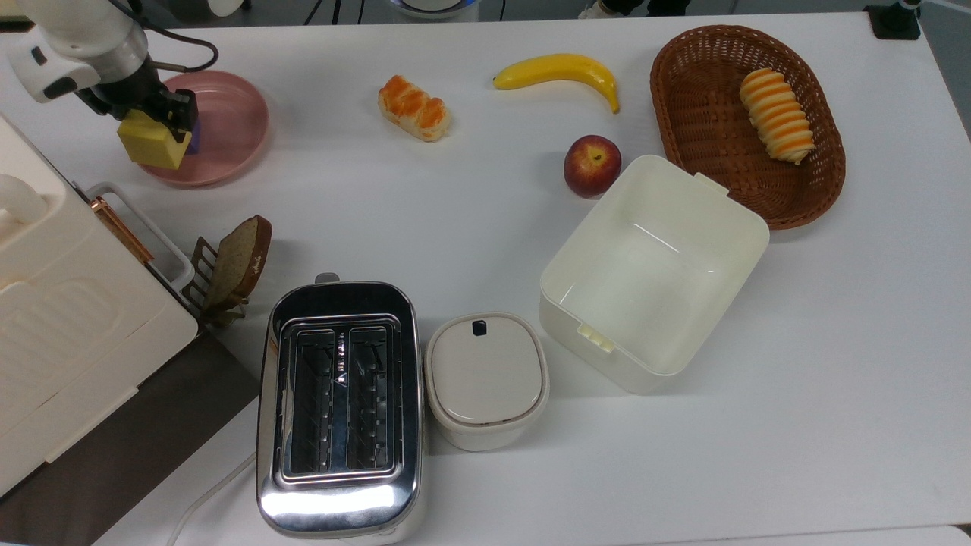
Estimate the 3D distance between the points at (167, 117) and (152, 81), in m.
0.072
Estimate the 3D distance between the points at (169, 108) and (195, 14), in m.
0.224
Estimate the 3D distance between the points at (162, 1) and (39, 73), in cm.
15.7
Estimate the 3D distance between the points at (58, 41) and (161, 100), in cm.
14.7
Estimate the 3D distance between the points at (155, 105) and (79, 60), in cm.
13.2
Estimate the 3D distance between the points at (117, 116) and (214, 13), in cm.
28.4
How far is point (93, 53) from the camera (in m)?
0.666
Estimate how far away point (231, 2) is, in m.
0.654
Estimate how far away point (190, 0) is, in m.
0.627
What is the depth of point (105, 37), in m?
0.660
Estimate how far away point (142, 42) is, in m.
0.715
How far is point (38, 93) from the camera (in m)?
0.678
